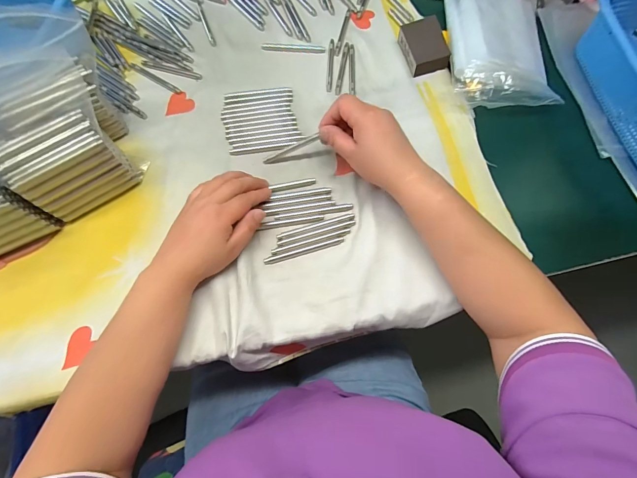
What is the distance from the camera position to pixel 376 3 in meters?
0.514

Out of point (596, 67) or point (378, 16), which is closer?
point (596, 67)

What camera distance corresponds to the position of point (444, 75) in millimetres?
459

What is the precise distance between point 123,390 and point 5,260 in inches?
9.35

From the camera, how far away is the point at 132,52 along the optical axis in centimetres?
47.7

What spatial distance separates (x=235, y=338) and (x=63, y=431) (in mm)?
150

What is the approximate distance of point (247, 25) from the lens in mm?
500

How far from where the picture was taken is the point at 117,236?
14.92 inches

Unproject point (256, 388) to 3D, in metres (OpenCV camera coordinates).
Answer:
(-0.094, 0.227, 0.491)

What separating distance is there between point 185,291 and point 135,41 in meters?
0.408

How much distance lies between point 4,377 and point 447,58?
649 mm

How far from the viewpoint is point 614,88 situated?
41.2cm

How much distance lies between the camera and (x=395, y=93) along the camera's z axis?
1.488 ft

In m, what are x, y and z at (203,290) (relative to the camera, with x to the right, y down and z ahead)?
(-0.125, 0.056, 0.353)

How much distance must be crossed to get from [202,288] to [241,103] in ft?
0.853

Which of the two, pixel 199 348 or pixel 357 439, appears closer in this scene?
pixel 357 439

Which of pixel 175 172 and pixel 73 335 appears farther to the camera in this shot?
pixel 175 172

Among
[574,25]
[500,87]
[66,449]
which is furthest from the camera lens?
[574,25]

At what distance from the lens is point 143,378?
296mm

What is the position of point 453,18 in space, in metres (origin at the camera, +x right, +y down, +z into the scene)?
(0.196, -0.321, 0.471)

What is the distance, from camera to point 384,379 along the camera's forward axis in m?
0.470

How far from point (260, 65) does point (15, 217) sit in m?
0.353

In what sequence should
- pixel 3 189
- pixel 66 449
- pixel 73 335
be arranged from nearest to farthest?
pixel 66 449 → pixel 3 189 → pixel 73 335
